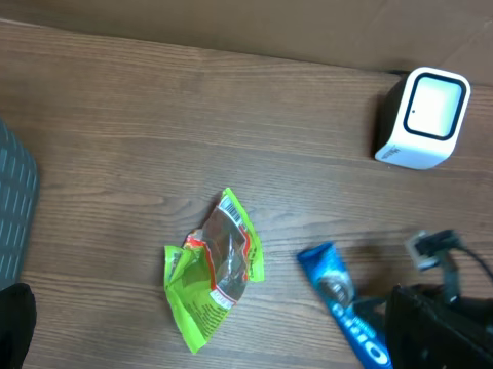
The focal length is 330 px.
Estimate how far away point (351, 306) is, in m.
0.439
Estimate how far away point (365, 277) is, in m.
0.469
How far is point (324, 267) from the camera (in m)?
0.442
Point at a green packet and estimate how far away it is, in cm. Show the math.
Pixel: (212, 265)
Opposite edges: (171, 308), (254, 228)
Size in the image = √((254 - 171)² + (308 - 228)²) = 115 px
True size ≈ 14.7 cm
Depth = focal length · true size / size in the image = 330 · 14.7 / 115 = 42.2 cm
